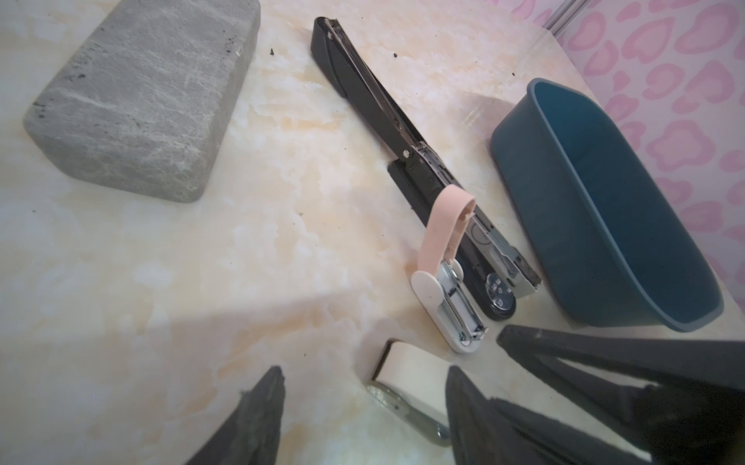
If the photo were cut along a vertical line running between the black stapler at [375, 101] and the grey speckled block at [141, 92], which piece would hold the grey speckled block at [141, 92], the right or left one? left
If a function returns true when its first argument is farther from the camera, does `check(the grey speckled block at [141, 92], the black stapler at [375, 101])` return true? no
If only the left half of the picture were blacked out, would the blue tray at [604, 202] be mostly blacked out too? no
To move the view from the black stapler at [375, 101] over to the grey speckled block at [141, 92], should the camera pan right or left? left
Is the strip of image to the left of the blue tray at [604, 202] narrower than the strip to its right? no
